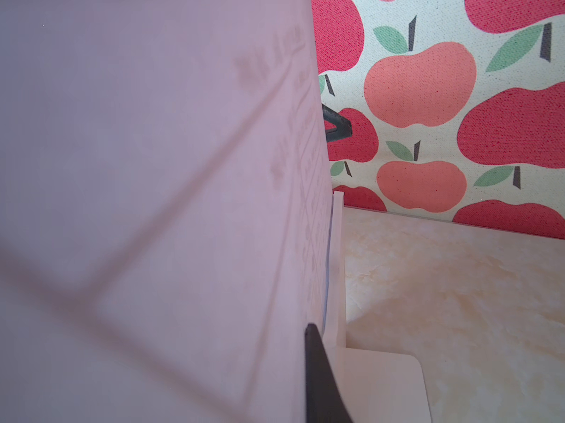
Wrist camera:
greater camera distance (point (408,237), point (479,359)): point (408,237)
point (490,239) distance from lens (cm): 44
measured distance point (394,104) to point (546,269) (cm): 37
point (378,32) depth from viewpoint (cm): 40
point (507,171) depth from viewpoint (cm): 40
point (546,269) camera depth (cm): 36
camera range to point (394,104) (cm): 45
